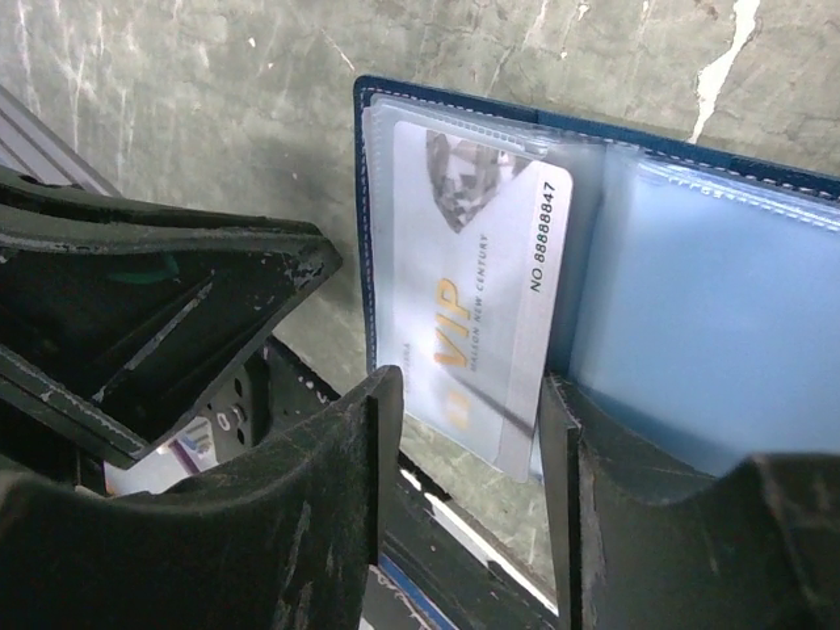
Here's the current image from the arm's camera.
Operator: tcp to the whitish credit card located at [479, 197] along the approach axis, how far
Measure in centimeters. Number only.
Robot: 2.2
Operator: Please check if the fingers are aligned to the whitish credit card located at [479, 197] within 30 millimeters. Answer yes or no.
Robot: no
